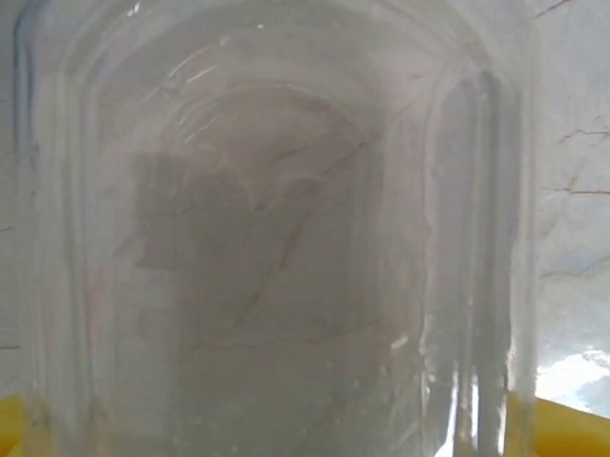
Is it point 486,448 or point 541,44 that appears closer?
point 486,448

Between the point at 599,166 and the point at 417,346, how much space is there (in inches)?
2.09

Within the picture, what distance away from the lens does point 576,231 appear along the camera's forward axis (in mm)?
114

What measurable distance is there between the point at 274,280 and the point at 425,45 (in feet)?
0.18

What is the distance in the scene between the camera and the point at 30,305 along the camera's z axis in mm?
101

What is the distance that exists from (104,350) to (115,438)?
3.8 centimetres

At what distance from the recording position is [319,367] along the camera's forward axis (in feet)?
0.36

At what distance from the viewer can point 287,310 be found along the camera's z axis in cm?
10.8

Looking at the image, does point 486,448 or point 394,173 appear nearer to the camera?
point 486,448

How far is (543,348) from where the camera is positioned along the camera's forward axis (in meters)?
0.12

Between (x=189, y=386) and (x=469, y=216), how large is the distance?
0.07m

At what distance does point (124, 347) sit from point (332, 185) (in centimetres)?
5.2

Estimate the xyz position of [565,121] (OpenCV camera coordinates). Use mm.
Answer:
(54, -22, 112)

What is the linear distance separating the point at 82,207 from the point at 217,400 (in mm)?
47

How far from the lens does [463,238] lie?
11.1 cm

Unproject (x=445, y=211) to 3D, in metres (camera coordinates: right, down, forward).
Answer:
(0.028, -0.004, 0.111)

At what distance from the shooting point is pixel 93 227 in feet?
0.34

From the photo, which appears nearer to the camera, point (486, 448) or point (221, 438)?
point (486, 448)

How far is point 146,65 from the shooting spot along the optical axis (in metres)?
0.10

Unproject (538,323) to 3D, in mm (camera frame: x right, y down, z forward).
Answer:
(48, 19, 114)

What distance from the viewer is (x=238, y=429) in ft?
0.35
